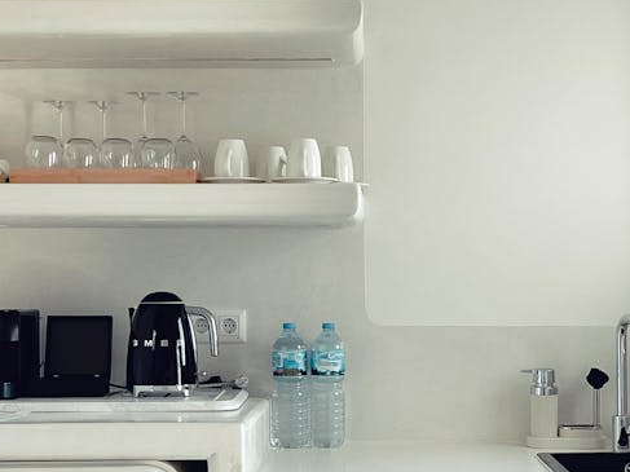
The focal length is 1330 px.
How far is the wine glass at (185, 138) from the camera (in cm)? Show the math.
Endpoints: (185, 90), (187, 170)
Physical size ≈ 18.9 cm
Size in the image = √((187 - 185)² + (170 - 90)²) = 80 px
Depth = focal length × physical size / size in the image = 1330 × 18.9 / 80 = 314.2 cm
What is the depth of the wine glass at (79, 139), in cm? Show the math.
Endpoints: (81, 101), (81, 169)
Physical size ≈ 15.8 cm
Size in the image = 169 - 101 = 68 px
Depth = focal length × physical size / size in the image = 1330 × 15.8 / 68 = 309.0 cm
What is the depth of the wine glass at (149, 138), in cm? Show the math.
Endpoints: (152, 92), (152, 170)
Physical size ≈ 17.9 cm
Size in the image = 170 - 92 = 78 px
Depth = focal length × physical size / size in the image = 1330 × 17.9 / 78 = 305.2 cm
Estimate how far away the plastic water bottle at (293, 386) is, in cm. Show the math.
Endpoints: (287, 322), (290, 449)
Physical size ≈ 30.6 cm
Size in the image = √((290 - 287)² + (449 - 322)²) = 127 px
Depth = focal length × physical size / size in the image = 1330 × 30.6 / 127 = 320.5 cm
